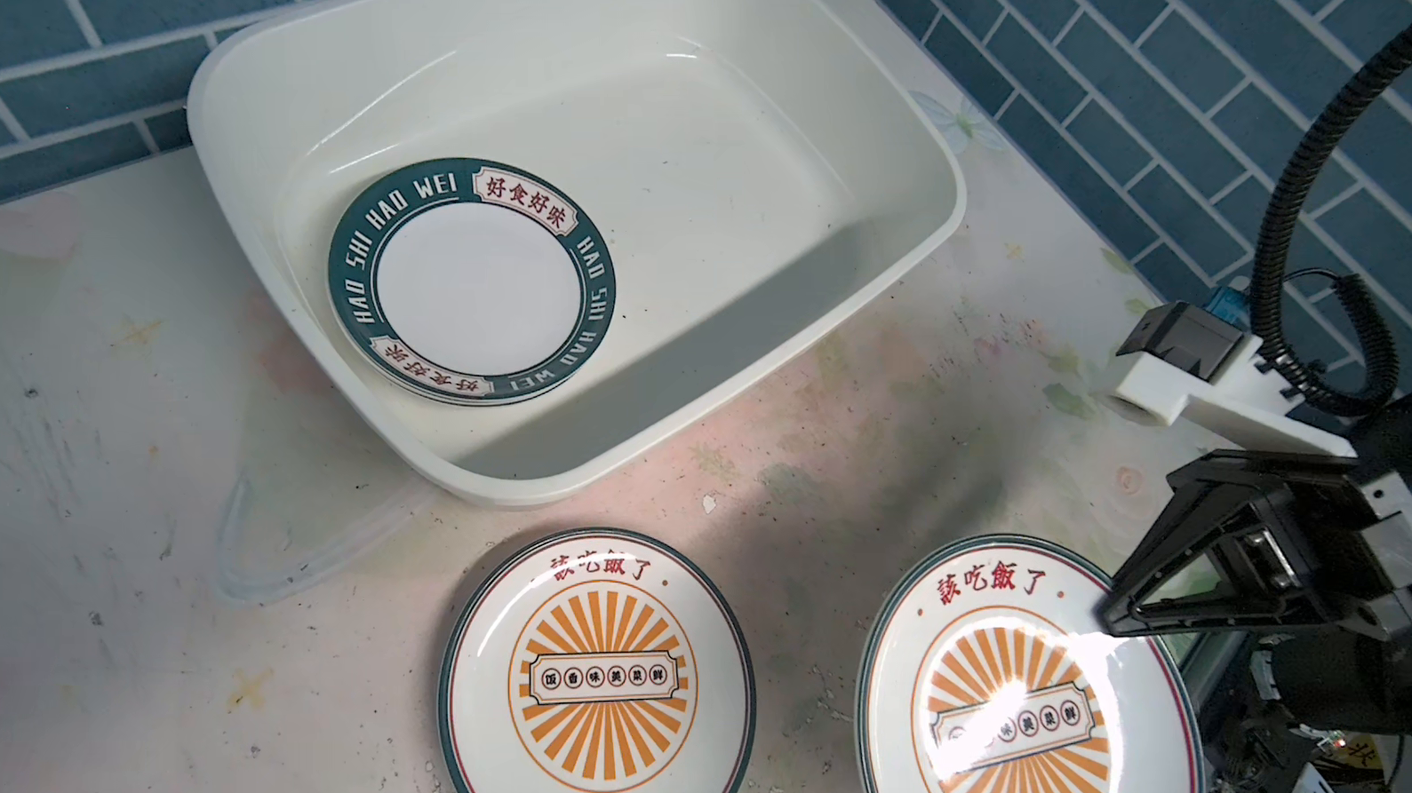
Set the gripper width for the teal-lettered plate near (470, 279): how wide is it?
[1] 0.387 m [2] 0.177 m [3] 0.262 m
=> 2
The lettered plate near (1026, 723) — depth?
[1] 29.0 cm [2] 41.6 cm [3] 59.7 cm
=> 1
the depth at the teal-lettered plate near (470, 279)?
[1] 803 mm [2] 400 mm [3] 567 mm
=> 2
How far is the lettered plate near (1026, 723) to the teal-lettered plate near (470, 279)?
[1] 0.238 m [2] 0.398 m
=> 2
